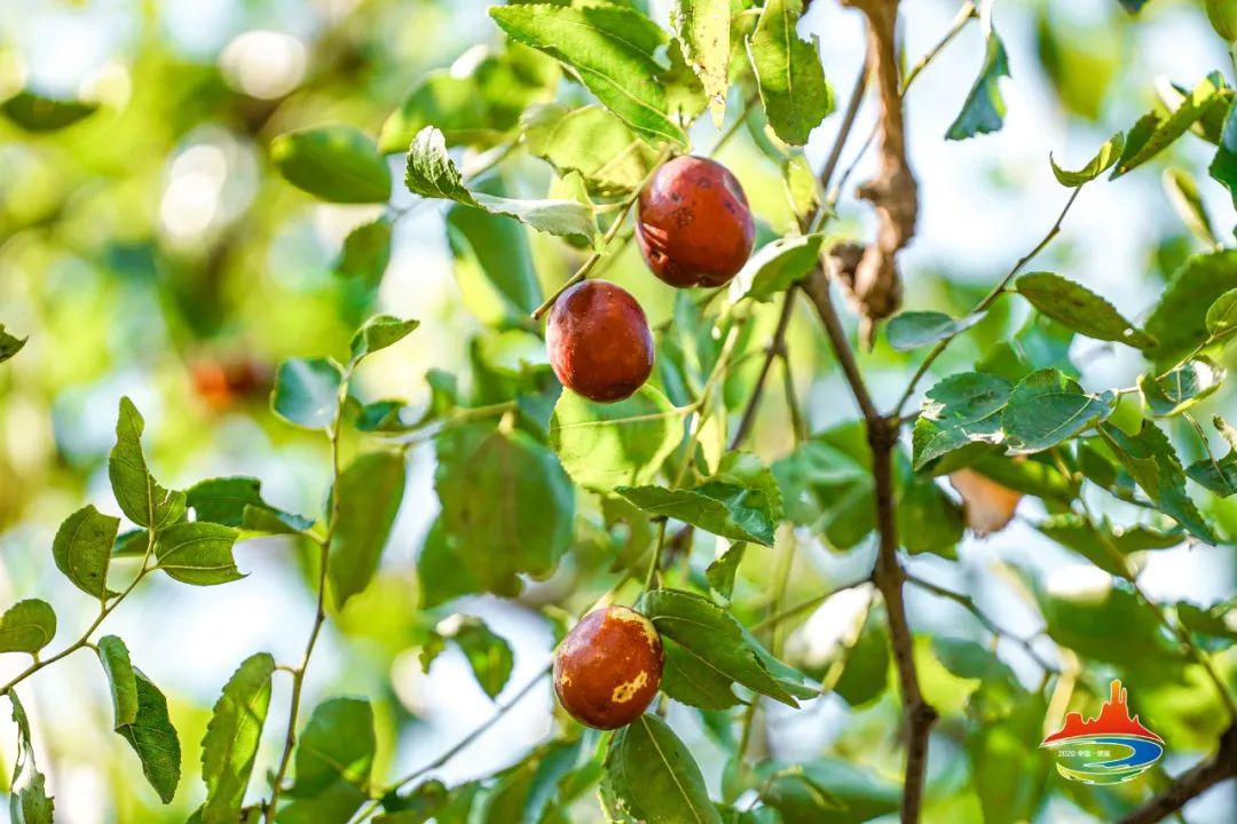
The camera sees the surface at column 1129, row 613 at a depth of 58 centimeters.
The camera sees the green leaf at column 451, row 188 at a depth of 42 centimeters.
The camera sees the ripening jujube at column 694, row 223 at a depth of 46 centimeters.
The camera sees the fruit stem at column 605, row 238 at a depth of 46 centimeters.
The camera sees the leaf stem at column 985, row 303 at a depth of 49 centimeters.
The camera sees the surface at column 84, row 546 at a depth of 47 centimeters.
